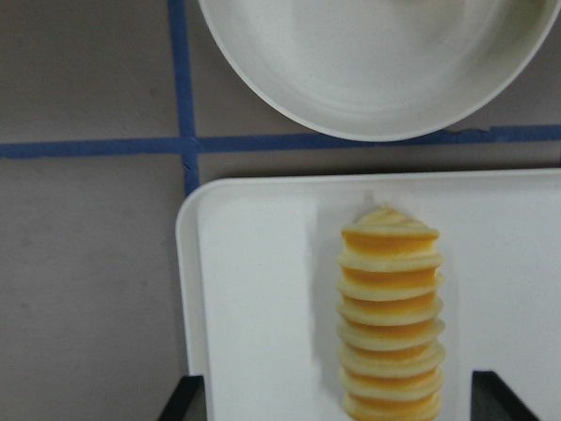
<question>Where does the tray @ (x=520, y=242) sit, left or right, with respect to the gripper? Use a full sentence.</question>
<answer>The tray @ (x=520, y=242) is positioned to the gripper's right.</answer>
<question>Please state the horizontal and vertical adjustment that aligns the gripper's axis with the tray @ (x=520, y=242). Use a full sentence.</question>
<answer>The sideways and vertical offset from the gripper's axis to the tray @ (x=520, y=242) is 5.1 inches to the right and 1.3 inches up.</answer>
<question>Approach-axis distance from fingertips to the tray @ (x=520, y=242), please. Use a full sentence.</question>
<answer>The forward offset of the tray @ (x=520, y=242) from the gripper's fingertips along the gripper's pointing direction is 5.2 inches.</answer>
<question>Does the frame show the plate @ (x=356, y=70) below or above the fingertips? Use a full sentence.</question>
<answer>The plate @ (x=356, y=70) appears above the fingertips in the frame.</answer>
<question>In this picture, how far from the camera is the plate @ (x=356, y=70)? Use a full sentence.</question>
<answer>The z-distance from the camera to the plate @ (x=356, y=70) is 10.1 inches.</answer>
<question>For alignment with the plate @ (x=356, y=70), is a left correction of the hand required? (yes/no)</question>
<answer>no</answer>
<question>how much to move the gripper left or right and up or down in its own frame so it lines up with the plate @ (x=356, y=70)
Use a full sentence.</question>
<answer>To line the gripper up with the plate @ (x=356, y=70) in its own frame, it should move 0.7 inches to the right and 5.4 inches up.</answer>
